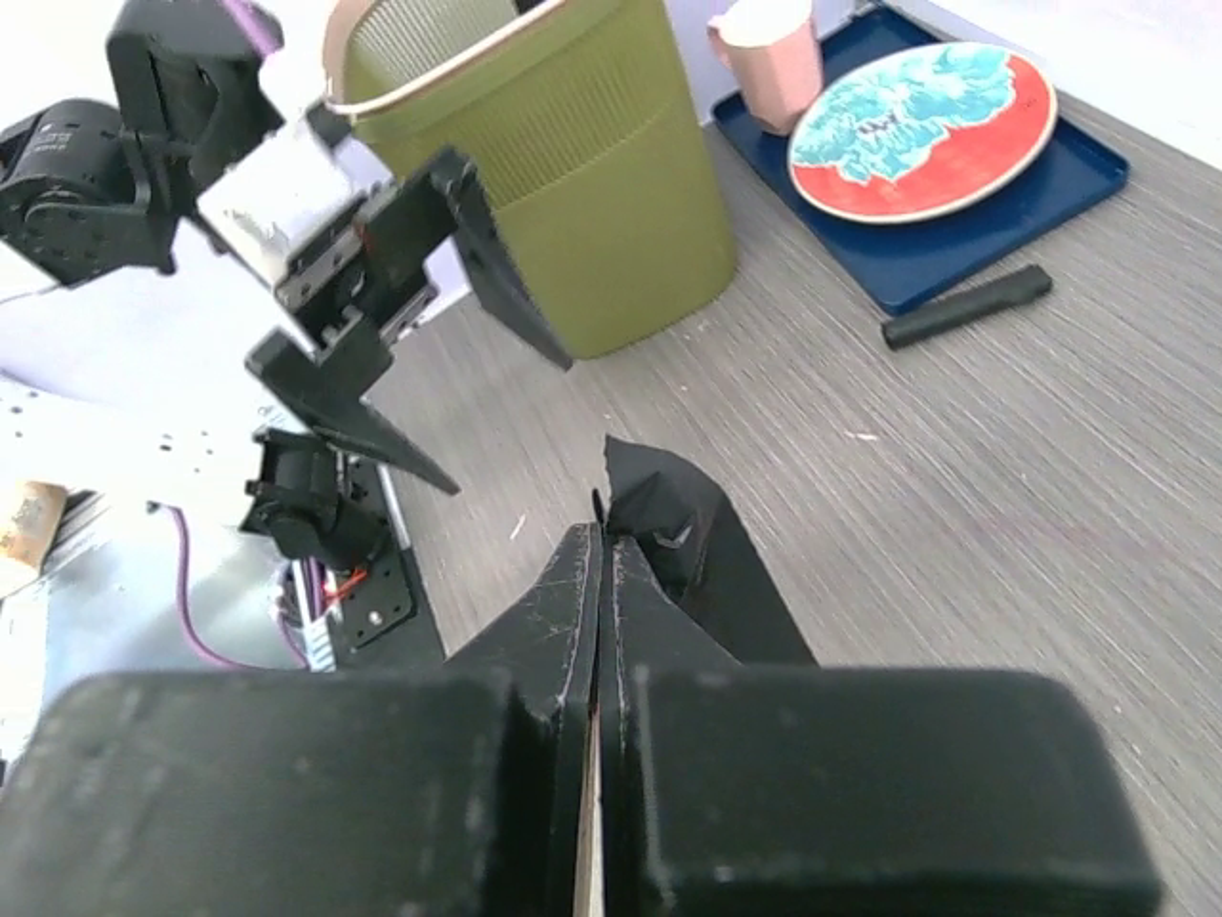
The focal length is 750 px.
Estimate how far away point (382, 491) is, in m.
0.736
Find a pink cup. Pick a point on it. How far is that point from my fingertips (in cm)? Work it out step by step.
Where the fingertips would meet: at (599, 548), depth: about 14.9 cm
Pink cup: at (768, 54), depth: about 66.8 cm
Ahead = object depth - fingertip depth = 66.8 - 14.9 = 51.9 cm
Right of the fingertips: about 14.2 cm
Down from the fingertips: about -38.1 cm
Straight-line distance = sqrt(ahead^2 + right^2 + down^2) = sqrt(51.9^2 + 14.2^2 + (-38.1)^2) = 65.9 cm
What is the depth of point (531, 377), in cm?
73.5
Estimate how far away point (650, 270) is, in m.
0.632
